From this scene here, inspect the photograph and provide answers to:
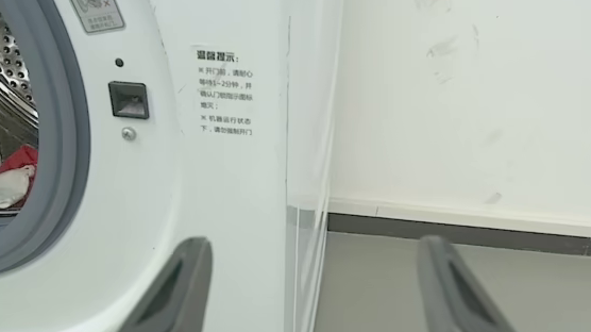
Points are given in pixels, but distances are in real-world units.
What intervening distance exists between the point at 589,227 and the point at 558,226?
5.5 centimetres

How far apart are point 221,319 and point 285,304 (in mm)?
50

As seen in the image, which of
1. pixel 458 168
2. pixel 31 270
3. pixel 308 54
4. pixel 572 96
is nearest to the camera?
pixel 308 54

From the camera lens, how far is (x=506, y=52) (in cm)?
83.4

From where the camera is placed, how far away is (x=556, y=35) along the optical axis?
0.809 meters

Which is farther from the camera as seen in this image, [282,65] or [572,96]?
[572,96]

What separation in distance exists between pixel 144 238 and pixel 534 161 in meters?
0.753

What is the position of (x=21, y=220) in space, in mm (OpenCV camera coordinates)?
(-199, 40, 378)

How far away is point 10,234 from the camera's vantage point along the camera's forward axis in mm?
386

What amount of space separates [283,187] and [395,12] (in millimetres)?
602

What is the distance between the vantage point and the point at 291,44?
0.919 feet

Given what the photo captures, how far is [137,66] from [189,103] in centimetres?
4.3

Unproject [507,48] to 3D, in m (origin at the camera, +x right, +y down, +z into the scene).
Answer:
(0.332, -0.184, 0.831)

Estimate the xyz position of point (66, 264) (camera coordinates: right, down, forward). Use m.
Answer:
(-0.177, 0.075, 0.397)

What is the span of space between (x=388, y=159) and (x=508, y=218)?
252 millimetres

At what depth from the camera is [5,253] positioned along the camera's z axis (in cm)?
39.7

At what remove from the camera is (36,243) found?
387 mm

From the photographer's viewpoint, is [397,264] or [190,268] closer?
[190,268]

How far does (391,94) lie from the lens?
2.953 ft

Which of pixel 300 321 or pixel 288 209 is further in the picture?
pixel 300 321

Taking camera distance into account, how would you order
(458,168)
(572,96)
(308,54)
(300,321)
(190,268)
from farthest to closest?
(458,168)
(572,96)
(300,321)
(308,54)
(190,268)

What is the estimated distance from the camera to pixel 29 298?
1.381 feet

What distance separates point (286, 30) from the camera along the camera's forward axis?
0.891 feet
